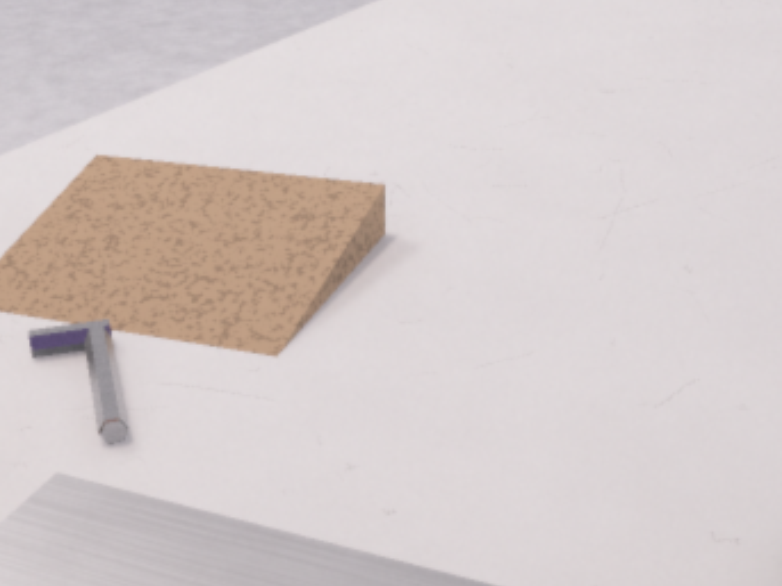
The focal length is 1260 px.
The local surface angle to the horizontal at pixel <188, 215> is 11°.
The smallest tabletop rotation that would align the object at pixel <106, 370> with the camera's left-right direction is 74°.
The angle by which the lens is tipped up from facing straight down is 64°.
